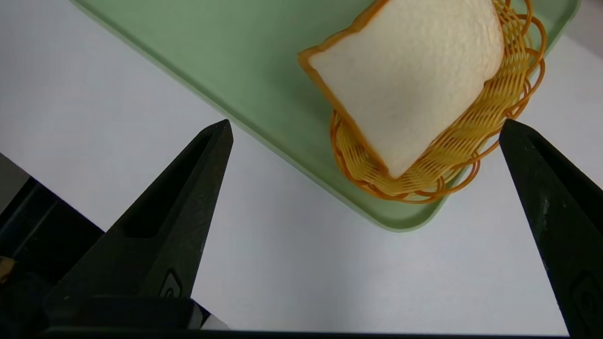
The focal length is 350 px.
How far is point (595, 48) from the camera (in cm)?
29.6
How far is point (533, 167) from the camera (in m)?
0.096
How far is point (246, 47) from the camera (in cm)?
30.0
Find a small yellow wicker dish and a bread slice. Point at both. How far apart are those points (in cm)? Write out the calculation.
Small yellow wicker dish: at (421, 186), depth ≈ 24.7 cm
Bread slice: at (400, 69), depth ≈ 22.8 cm
Gap in the image plane ≈ 8.0 cm
Depth gap = 24.7 - 22.8 = 1.9 cm
Straight-line distance = √(gap in the image plane² + depth gap²) = √(8.0² + 1.9²) = 8.2 cm
